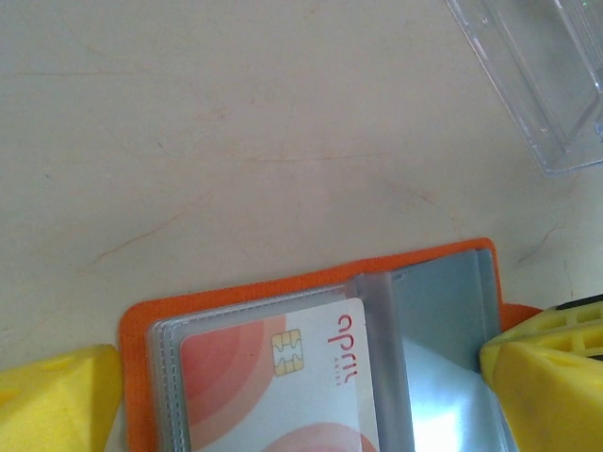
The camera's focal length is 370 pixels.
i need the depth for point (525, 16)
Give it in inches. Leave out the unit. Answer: 7.1
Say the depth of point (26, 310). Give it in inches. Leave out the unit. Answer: 3.4
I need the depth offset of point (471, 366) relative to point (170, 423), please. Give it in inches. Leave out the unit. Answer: 1.9
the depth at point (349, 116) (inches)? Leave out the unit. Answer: 5.2
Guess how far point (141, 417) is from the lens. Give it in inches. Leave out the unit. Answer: 3.7
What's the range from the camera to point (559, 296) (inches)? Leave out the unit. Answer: 7.1
